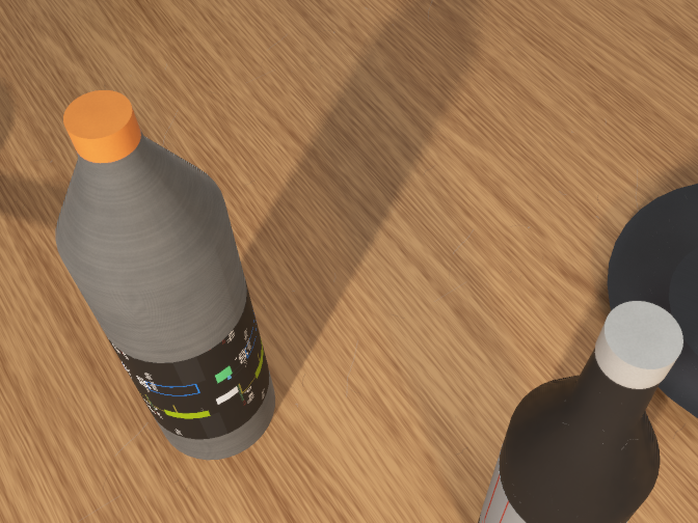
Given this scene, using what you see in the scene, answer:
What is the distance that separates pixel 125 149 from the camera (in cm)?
37.2

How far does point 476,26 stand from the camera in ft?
2.815

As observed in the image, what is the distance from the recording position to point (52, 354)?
65.5cm

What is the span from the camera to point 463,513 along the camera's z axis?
1.871 ft

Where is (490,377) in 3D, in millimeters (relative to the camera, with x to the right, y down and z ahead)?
(110, 90, 628)

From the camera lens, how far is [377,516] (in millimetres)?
572

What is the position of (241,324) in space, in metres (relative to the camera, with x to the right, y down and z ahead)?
(-0.064, 0.038, 0.492)

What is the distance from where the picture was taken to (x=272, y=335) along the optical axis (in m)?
0.657

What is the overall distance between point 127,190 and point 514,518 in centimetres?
25.9

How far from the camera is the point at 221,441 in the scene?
576 millimetres

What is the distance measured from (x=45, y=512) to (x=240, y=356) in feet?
0.662

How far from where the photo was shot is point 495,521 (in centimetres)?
46.4

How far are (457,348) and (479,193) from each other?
0.526ft

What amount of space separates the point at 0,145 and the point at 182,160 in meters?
0.437

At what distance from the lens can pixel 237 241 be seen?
0.711 metres

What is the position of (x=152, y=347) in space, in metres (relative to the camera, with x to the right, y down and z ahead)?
(-0.109, 0.047, 0.456)
